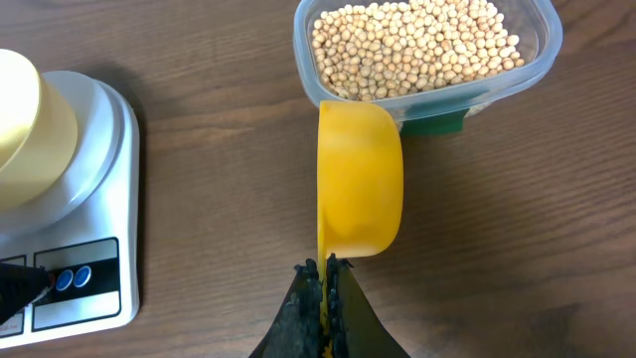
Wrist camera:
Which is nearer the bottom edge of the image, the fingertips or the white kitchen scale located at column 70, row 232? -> The fingertips are closer to the bottom edge than the white kitchen scale located at column 70, row 232.
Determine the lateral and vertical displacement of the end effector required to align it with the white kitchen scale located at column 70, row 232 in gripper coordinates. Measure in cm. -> It's 18.6 cm to the left and 6.7 cm down in the gripper's frame.
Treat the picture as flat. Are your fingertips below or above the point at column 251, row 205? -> The fingertips appear below the point at column 251, row 205 in the picture.
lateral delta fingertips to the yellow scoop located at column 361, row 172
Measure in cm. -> It comes to 1.5 cm to the right.
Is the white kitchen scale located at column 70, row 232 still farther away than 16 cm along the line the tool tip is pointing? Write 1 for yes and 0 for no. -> 0
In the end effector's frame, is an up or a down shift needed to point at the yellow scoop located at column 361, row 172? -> In gripper coordinates, the vertical direction toward the yellow scoop located at column 361, row 172 is up.
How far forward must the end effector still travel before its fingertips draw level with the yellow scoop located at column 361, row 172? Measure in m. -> Looks like 0.026 m.
